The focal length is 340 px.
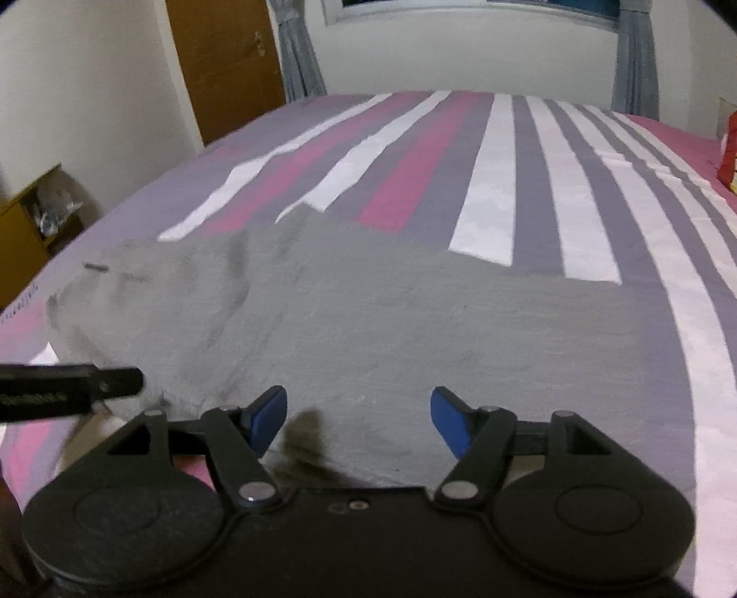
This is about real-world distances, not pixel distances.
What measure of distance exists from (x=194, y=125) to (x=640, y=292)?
2.84 metres

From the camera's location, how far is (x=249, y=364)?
0.22 metres

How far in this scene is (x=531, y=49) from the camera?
1216mm

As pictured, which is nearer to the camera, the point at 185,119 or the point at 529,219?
the point at 529,219

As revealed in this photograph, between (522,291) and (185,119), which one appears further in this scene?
(185,119)

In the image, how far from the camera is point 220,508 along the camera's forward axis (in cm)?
4.9

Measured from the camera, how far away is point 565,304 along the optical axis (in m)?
0.22

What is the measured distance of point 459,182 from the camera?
385mm

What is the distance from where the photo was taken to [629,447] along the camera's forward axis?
0.13 meters

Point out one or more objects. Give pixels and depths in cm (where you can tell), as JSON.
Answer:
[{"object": "low wooden shelf", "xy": [28, 221]}, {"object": "wooden door", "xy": [221, 60], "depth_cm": 171.7}, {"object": "pants", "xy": [406, 322], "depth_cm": 22.7}]

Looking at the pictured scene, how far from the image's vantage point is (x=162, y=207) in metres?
0.52

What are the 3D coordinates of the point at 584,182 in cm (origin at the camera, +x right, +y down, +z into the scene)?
(29.4, -17.0, 35.8)

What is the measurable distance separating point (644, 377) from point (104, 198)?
8.195 feet

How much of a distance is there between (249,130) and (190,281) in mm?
757

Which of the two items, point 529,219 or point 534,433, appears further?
point 529,219

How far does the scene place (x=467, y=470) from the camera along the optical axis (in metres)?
0.06

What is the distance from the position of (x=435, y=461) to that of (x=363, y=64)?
80.95 inches

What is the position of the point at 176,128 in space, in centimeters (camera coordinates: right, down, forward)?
(-140.0, -138.8, 205.5)
